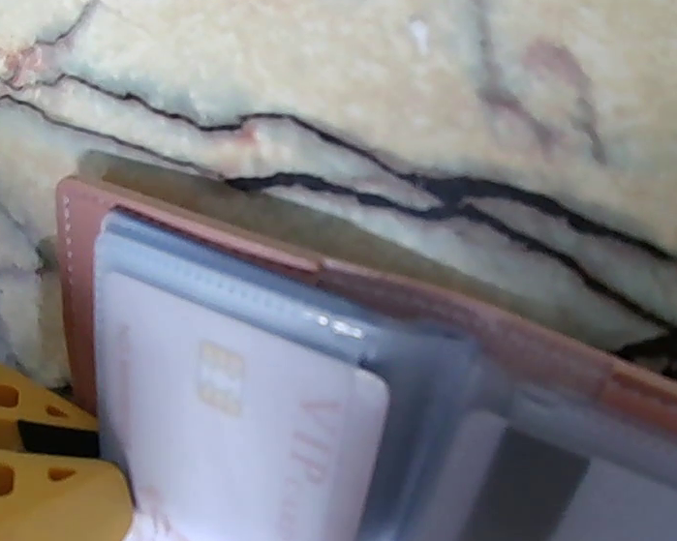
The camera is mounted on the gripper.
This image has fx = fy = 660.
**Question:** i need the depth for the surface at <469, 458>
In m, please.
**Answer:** The camera is separated from the surface at <469, 458> by 0.086 metres.

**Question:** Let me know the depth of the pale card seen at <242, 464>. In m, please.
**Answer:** The pale card seen at <242, 464> is at a depth of 0.103 metres.

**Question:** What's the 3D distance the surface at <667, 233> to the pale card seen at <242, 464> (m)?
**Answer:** Measured point to point, the surface at <667, 233> and the pale card seen at <242, 464> are 0.074 metres apart.

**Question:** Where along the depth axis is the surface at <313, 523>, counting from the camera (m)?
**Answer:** The surface at <313, 523> lies at roughly 0.099 metres from the camera.

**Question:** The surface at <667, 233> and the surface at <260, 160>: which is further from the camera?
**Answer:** Checking the surface at <667, 233> against the surface at <260, 160>, the farther from the camera turns out to be the surface at <260, 160>.

